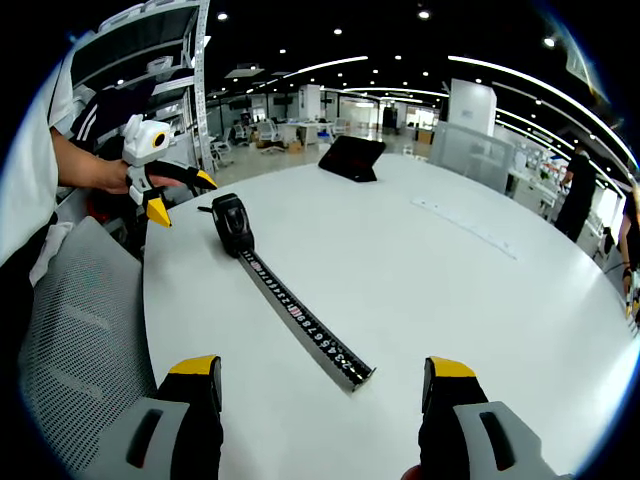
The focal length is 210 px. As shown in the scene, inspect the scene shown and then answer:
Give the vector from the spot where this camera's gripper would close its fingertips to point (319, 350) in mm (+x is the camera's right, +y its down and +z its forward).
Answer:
(-7, 25, 55)

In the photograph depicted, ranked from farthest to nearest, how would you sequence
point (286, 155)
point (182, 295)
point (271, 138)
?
point (271, 138) → point (286, 155) → point (182, 295)

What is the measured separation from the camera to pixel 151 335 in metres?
0.18

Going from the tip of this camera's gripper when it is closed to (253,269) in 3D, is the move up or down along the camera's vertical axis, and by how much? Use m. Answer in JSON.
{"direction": "up", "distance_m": 0.043}

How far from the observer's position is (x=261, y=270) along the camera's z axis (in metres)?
0.27

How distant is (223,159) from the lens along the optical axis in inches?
147.10

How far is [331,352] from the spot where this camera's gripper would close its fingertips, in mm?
61

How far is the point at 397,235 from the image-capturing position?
355 millimetres

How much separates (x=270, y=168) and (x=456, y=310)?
10.722 ft

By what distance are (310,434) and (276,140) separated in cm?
494.1

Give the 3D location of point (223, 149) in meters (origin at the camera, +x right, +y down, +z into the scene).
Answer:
(-2.322, -2.476, 4.120)

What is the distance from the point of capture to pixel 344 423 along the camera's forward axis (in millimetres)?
136

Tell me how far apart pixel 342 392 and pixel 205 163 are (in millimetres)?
1104

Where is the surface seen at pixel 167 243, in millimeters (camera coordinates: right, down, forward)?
(-312, -24, 343)

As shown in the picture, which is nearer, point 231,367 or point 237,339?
point 231,367

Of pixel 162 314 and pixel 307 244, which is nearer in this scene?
pixel 162 314

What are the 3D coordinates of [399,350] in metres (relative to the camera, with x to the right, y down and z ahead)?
(0.078, 0.097, 0.190)

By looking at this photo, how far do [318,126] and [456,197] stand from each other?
4.66 m

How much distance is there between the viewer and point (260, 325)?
0.704 ft

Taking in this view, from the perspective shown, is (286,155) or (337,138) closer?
(337,138)

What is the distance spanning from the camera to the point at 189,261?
30.0 centimetres

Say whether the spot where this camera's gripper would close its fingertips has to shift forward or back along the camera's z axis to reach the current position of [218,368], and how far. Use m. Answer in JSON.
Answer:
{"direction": "back", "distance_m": 0.041}

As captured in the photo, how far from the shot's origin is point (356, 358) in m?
0.17

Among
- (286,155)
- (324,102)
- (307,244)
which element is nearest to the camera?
(307,244)

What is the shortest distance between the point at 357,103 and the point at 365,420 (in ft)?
21.48

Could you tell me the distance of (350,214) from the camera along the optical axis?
412 mm

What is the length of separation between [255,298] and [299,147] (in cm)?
439.8
